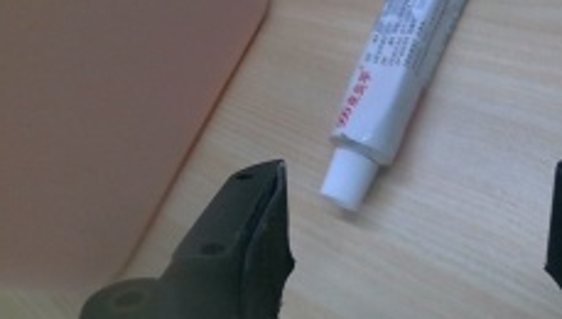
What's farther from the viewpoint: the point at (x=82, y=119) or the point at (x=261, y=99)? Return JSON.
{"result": "point at (x=261, y=99)"}
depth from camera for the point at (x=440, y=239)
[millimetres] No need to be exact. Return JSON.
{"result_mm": 162}
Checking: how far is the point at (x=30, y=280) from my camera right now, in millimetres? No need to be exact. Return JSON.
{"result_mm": 184}
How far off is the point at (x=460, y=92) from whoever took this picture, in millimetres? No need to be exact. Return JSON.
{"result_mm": 174}
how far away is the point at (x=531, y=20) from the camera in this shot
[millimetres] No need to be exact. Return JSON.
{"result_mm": 170}
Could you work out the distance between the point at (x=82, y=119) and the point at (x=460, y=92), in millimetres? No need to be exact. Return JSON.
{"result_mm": 121}
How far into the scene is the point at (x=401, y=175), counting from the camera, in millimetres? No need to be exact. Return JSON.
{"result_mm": 175}
